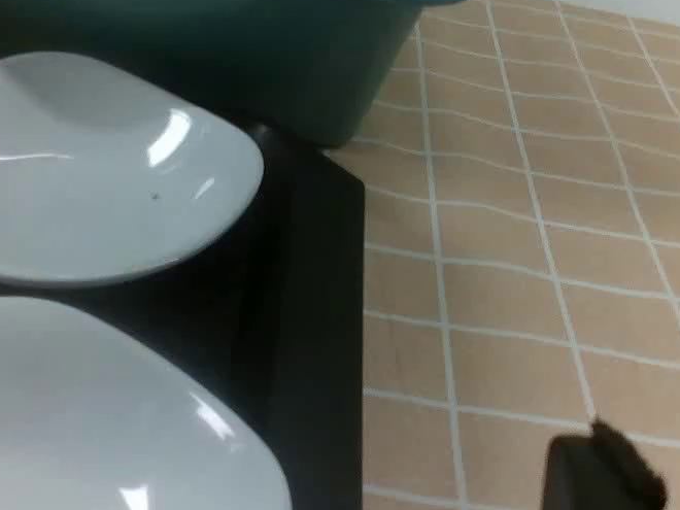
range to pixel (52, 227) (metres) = 0.333
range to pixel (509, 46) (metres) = 0.553
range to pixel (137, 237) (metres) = 0.336
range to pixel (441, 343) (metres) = 0.345
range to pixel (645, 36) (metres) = 0.605
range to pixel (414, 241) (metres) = 0.389
